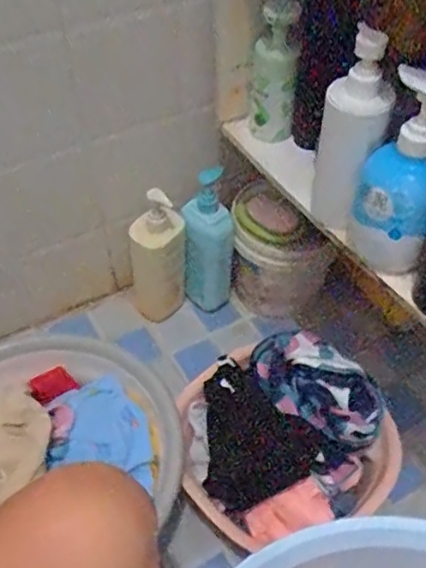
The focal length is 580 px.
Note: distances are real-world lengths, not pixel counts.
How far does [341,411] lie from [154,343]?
1.474 feet

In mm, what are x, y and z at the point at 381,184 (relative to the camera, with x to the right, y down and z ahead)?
(164, -96, 563)

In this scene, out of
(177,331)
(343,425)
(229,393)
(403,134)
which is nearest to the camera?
(403,134)

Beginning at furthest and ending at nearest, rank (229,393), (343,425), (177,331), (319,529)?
(177,331)
(229,393)
(343,425)
(319,529)

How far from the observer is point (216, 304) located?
3.382 feet

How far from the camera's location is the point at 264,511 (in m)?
0.70

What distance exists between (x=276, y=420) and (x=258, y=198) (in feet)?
1.22

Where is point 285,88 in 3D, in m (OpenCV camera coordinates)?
(0.094, -0.252, 0.755)

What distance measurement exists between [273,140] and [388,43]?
28.2 centimetres

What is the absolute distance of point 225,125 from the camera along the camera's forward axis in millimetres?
844

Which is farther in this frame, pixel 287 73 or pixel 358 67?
pixel 287 73

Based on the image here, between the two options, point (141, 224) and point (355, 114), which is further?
point (141, 224)

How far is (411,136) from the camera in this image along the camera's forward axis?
0.54 metres

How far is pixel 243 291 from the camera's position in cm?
100.7

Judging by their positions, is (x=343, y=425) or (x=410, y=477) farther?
(x=410, y=477)

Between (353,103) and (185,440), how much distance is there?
47.3 cm

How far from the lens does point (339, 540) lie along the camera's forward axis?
0.46m

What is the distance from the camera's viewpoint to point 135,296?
3.285ft

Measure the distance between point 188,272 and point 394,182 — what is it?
49.2 cm

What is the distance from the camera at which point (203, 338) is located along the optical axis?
41.39 inches

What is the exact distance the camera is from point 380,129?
58.5 cm

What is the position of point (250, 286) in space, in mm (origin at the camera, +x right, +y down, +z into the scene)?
(65, 5, 993)

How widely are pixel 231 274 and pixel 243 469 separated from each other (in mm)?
385
